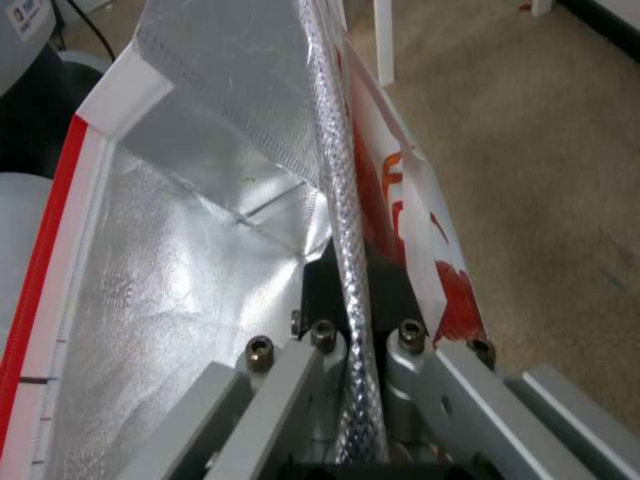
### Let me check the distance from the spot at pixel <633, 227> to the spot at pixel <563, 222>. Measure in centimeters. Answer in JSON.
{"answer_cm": 11.8}

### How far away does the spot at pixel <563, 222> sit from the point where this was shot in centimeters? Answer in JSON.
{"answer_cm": 68.7}

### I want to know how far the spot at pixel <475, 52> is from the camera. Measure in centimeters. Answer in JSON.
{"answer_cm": 102.5}

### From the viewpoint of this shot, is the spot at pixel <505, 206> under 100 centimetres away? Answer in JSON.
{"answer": true}

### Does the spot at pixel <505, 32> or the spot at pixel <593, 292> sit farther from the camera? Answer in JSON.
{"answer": "spot at pixel <505, 32>"}

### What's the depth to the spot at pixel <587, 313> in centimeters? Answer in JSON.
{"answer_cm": 59.3}

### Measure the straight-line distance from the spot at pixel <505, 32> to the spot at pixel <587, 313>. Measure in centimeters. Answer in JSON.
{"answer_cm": 75.2}

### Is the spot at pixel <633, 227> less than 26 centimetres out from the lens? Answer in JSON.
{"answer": false}

